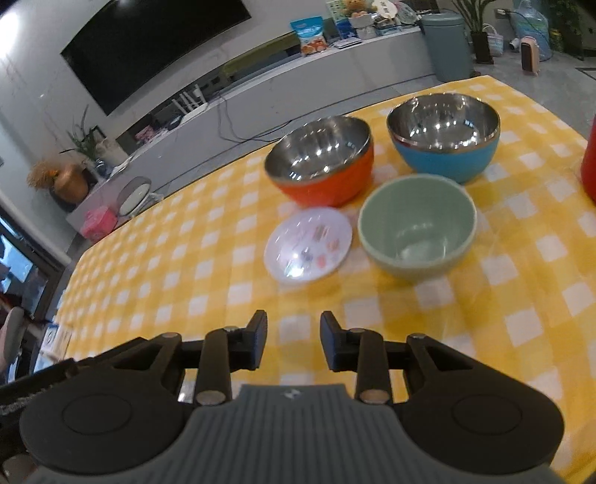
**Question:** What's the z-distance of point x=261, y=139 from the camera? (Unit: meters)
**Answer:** 1.487 m

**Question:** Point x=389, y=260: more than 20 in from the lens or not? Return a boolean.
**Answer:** False

